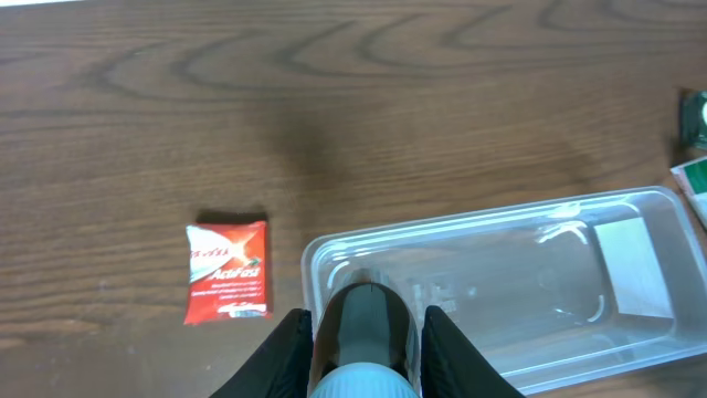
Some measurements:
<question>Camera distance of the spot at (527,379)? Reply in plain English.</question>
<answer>The spot at (527,379) sits about 34.7 cm away.</answer>
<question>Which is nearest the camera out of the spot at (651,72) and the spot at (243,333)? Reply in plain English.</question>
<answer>The spot at (243,333).</answer>
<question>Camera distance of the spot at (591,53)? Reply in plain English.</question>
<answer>The spot at (591,53) sits about 44.7 cm away.</answer>
